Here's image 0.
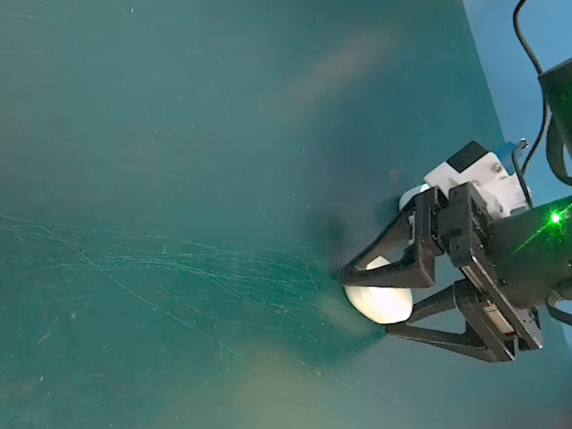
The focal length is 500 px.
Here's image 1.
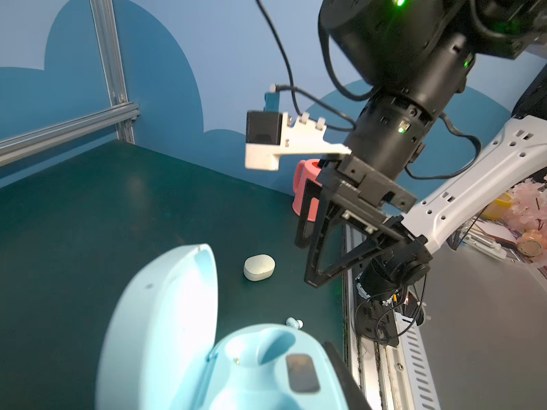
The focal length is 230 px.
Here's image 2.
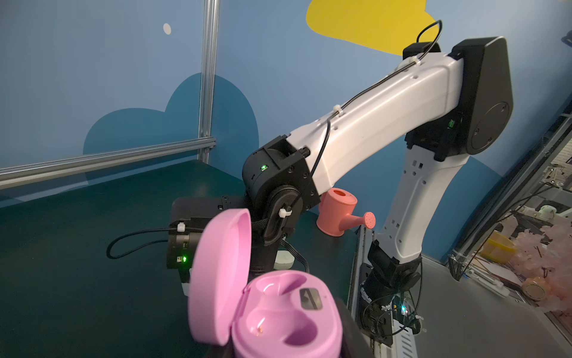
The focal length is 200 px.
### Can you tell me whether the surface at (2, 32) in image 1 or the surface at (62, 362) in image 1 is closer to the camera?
Out of the surface at (2, 32) in image 1 and the surface at (62, 362) in image 1, closest to the camera is the surface at (62, 362) in image 1.

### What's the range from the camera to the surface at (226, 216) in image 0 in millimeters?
From the lens, the surface at (226, 216) in image 0 is about 338 mm away.

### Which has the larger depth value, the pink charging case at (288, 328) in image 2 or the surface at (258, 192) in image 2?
Measured from the camera, the farther of the pink charging case at (288, 328) in image 2 and the surface at (258, 192) in image 2 is the surface at (258, 192) in image 2.

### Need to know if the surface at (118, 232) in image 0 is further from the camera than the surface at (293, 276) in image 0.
no

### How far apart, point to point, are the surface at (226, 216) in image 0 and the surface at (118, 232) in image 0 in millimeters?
The vector from the surface at (226, 216) in image 0 to the surface at (118, 232) in image 0 has a length of 85 mm.

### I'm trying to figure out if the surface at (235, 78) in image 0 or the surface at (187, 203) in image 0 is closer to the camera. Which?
Measured from the camera, the closer of the surface at (235, 78) in image 0 and the surface at (187, 203) in image 0 is the surface at (187, 203) in image 0.

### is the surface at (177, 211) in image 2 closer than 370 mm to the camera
yes

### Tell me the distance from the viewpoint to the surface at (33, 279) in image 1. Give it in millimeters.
The depth of the surface at (33, 279) in image 1 is 315 mm.

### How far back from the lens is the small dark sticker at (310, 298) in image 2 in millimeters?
The small dark sticker at (310, 298) in image 2 appears at a camera distance of 79 mm.

